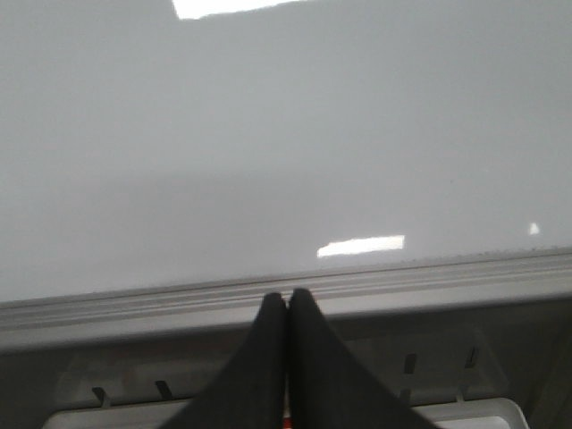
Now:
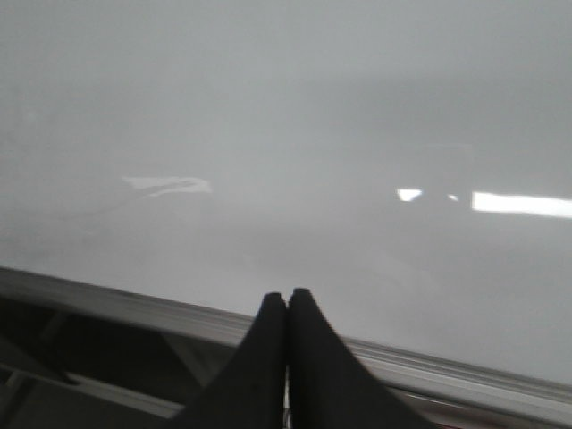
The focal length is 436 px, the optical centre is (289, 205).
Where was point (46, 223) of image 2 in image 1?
out of view
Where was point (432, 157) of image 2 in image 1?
[154, 51]
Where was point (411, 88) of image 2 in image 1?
out of view
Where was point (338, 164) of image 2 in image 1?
[45, 74]
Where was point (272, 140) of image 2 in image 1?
out of view
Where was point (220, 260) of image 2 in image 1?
out of view
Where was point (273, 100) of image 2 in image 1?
out of view
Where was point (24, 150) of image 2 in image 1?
out of view
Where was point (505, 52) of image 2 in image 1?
out of view
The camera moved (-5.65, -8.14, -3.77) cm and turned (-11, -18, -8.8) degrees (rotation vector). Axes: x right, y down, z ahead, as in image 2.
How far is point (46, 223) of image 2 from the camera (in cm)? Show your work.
In image 1: out of view, so can't triangulate
Estimated depth ≈ 29.5 cm
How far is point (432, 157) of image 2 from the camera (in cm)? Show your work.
In image 1: (154, 51)
Lens distortion: small
Corrected for the turn = (154, 51) rotated by (11, 18, 8.8) degrees = (322, -53)
Shift in y = -53 − 157 = -210 px
Pixels from centre = -53 − 205 = -258 px
Depth = (focal length × move down − pixels from centre × move ahead) ÷ shift = (436 × (-8.14) − (-258) × (-3.77)) ÷ (-210) = (-3549.04 − 972.66) ÷ (-210) = -4521.7 ÷ (-210) = 21.5 cm
